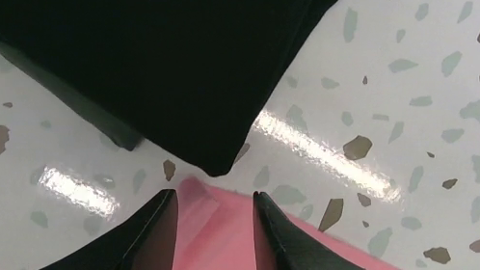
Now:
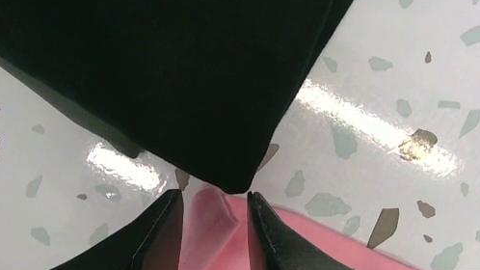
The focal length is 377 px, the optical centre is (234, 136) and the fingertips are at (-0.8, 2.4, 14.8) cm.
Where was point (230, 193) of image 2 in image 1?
[212, 177]
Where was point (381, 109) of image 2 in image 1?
[330, 118]
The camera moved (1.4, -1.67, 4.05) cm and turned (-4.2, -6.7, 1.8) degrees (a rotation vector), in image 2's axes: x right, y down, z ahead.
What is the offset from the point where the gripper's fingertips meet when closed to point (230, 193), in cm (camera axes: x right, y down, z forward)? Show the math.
Match in image 1: (212, 177)
Lens distortion: small
With the camera's turn undone = (212, 177) rotated by (4.2, 6.7, -1.8) degrees = (257, 149)
Parallax in y = 149 - 193 = -44 px
Pixels from centre = 149 - 136 = 13 px
Depth = (focal length * move down - pixels from centre * move ahead) / parallax = (377 * (-1.67) - 13 * 4.05) / (-44) = (-629.59 - 52.65) / (-44) = -682.24 / (-44) = 15.5 cm
Right of the camera = (x - centre x) * depth / focal length = (230 - 234) * 15.5 / 377 = -0.2 cm
Down from the camera = (y - centre y) * depth / focal length = (193 - 136) * 15.5 / 377 = 2.3 cm
From the fingertips = (right, down, depth) - fingertips = (-0.2, 2.3, 15.5) - (-0.8, 2.4, 14.8) = (0.6, -0.1, 0.7) cm
Is that point where the fingertips would close? maybe
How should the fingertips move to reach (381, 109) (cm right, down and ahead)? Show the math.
Match in image 1: (330, 118)
Lens distortion: small
With the camera's turn undone = (330, 118) rotated by (4.2, 6.7, -1.8) degrees = (378, 85)
Parallax in y = 85 - 109 = -24 px
Pixels from centre = 85 - 136 = -51 px
Depth = (focal length * move down - pixels from centre * move ahead) / parallax = (377 * (-1.67) - (-51) * 4.05) / (-24) = (-629.59 - (-206.55)) / (-24) = -423.04 / (-24) = 17.6 cm
Right of the camera = (x - centre x) * depth / focal length = (381 - 234) * 17.6 / 377 = 6.9 cm
Down from the camera = (y - centre y) * depth / focal length = (109 - 136) * 17.6 / 377 = -1.3 cm
From the fingertips = (right, down, depth) - fingertips = (6.9, -1.3, 17.6) - (-0.8, 2.4, 14.8) = (7.7, -3.7, 2.8) cm
Is that point where the fingertips would close? no
